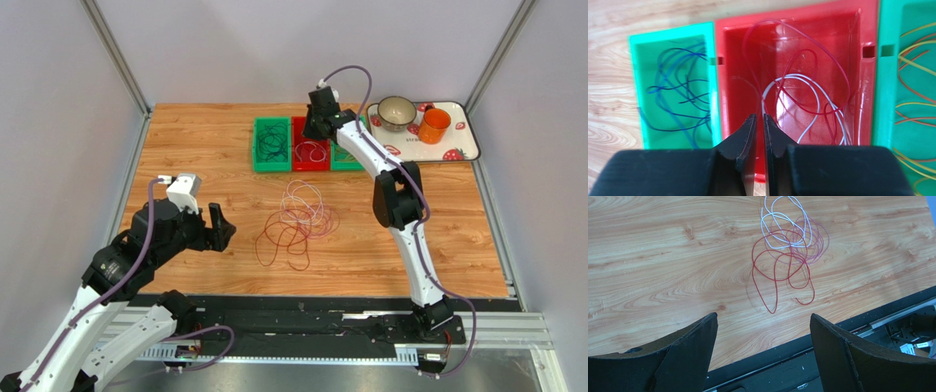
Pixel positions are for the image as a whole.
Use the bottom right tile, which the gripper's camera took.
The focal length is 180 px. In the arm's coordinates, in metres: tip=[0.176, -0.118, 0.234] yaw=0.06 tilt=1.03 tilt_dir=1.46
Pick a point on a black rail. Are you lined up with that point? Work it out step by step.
Black rail: pixel (784, 352)
Where the gripper would land, going straight down: (733, 318)
Gap right in the image ~ 0.118 m
Gap up in the image ~ -0.077 m
Image right, in the arm's axes = (cos(yaw), sin(yaw)) = (cos(0.06), sin(0.06)) = (0.998, 0.060)
Image up, in the arm's axes = (-sin(yaw), cos(yaw)) = (-0.060, 0.998)
Move = gap right * image right + gap up * image up = 0.118 * (0.998, 0.060) + (-0.077) * (-0.060, 0.998) = (0.122, -0.070) m
Target = tip + move = (0.176, -0.118) + (0.122, -0.070) = (0.298, -0.188) m
Distance to move = sqrt(0.122**2 + (-0.070)**2) = 0.141 m
Lined up (within 0.02 m)? 0.141 >= 0.02, so no
